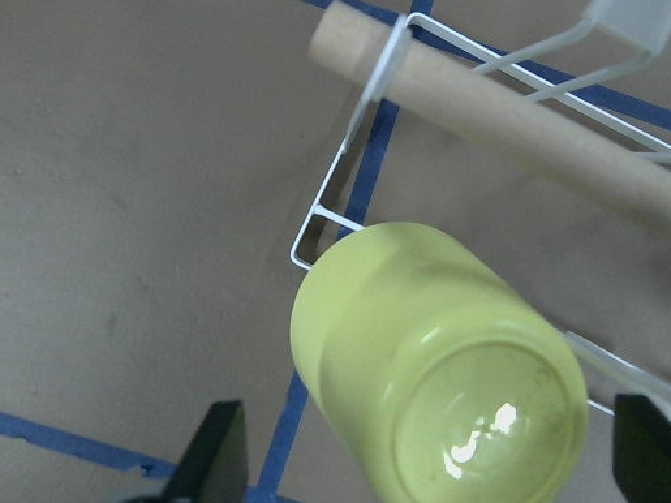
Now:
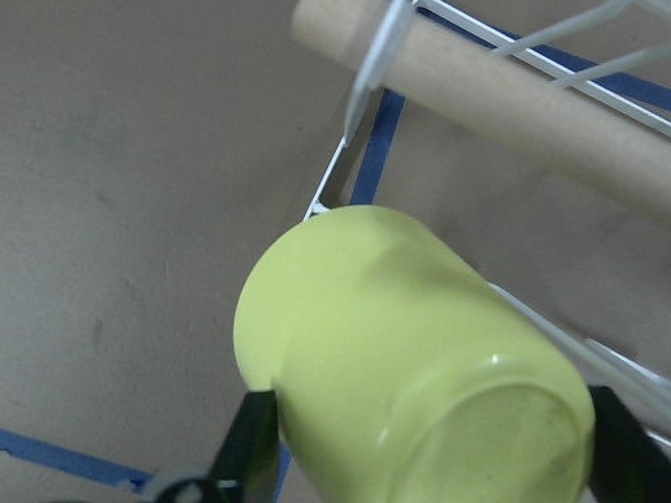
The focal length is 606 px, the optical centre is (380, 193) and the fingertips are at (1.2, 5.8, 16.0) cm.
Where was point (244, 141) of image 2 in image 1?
[250, 147]
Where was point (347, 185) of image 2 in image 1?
[345, 188]
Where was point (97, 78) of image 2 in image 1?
[113, 89]
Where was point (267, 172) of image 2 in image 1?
[271, 176]
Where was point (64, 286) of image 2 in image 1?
[81, 282]
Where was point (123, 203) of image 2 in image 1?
[136, 206]
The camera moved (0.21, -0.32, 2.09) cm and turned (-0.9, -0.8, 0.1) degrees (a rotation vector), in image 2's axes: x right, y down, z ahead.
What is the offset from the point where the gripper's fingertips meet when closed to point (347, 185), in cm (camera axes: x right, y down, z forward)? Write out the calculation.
Match in image 1: (345, 188)
Lens distortion: small
Corrected for the turn = (345, 188) rotated by (0.9, 0.8, -0.1) degrees = (353, 179)
Parallax in x = 353 − 347 = 6 px, too small to triangulate
Depth ≈ 27.0 cm
Right of the camera = (x − centre x) × depth ÷ focal length = (347 − 380) × 27.0 ÷ 606 = -1.5 cm
Down from the camera = (y − centre y) × depth ÷ focal length = (185 − 193) × 27.0 ÷ 606 = -0.4 cm
From the fingertips = (right, down, depth) − fingertips = (-1.5, -0.4, 27.0) − (1.2, 5.8, 16.0) = (-2.7, -6.2, 11.0) cm
Between the fingers? no
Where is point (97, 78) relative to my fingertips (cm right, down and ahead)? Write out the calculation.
Match in image 1: (113, 89)
Lens distortion: small
Corrected for the turn = (113, 89) rotated by (0.9, 0.8, -0.1) degrees = (122, 80)
Parallax in x = 122 − 97 = 25 px
Pixels from centre = 122 − 380 = -258 px
Depth = (focal length × move right − pixels from centre × move ahead) ÷ parallax = (606 × 0.21 − (-258) × 2.09) ÷ 25 = (127.26 − (-539.22)) ÷ 25 = 666.48 ÷ 25 = 26.7 cm
Right of the camera = (x − centre x) × depth ÷ focal length = (97 − 380) × 26.7 ÷ 606 = -12.5 cm
Down from the camera = (y − centre y) × depth ÷ focal length = (78 − 193) × 26.7 ÷ 606 = -5.1 cm
From the fingertips = (right, down, depth) − fingertips = (-12.5, -5.1, 26.7) − (1.2, 5.8, 16.0) = (-13.7, -10.9, 10.7) cm
Between the fingers? no
